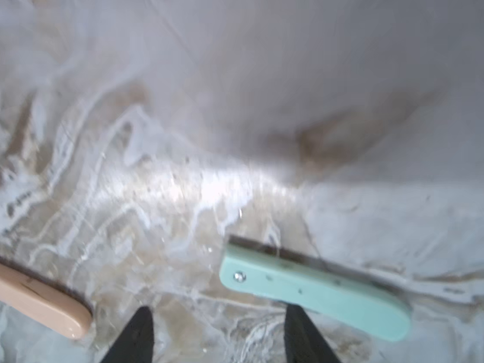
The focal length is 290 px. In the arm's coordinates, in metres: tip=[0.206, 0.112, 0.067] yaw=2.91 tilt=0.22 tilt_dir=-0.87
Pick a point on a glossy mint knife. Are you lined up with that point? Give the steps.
Glossy mint knife: at (259, 273)
Spot straight below the gripper: (241, 226)
Error right in the picture: about 0.011 m
Error up in the picture: about -0.019 m
Picture right, in the arm's axes = (cos(yaw), sin(yaw)) = (cos(2.91), sin(2.91)) = (-0.973, 0.230)
Picture up, in the arm's axes = (-sin(yaw), cos(yaw)) = (-0.230, -0.973)
Move = error right * picture right + error up * picture up = 0.011 * (-0.973, 0.230) + (-0.019) * (-0.230, -0.973) = (-0.006, 0.021) m
New position = tip + move = (0.206, 0.112) + (-0.006, 0.021) = (0.200, 0.133) m
Length of the move = sqrt((-0.006)^2 + 0.021^2) = 0.022 m
Lined up (within 0.02 m)? 0.022 >= 0.02, so no
